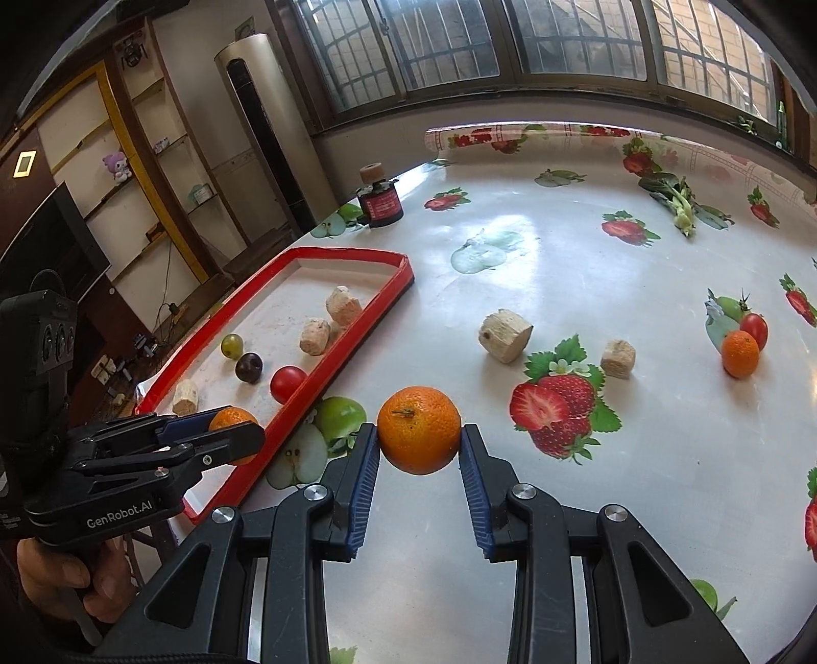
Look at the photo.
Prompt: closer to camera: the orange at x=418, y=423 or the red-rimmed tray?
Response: orange

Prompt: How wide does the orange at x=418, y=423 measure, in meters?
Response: 0.030

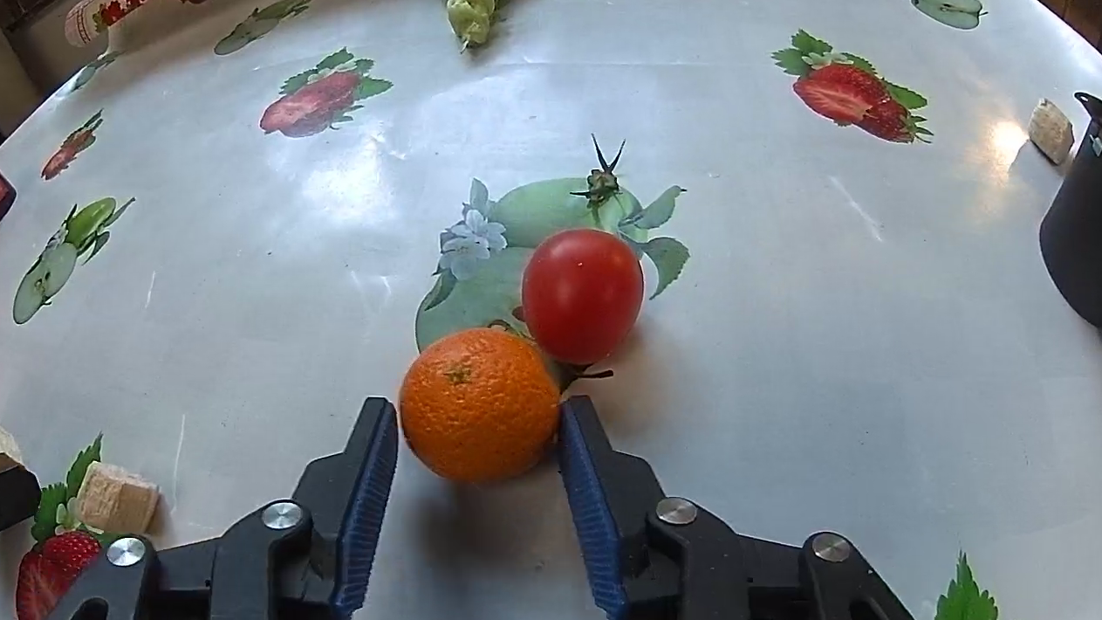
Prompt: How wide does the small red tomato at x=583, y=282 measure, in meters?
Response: 0.030

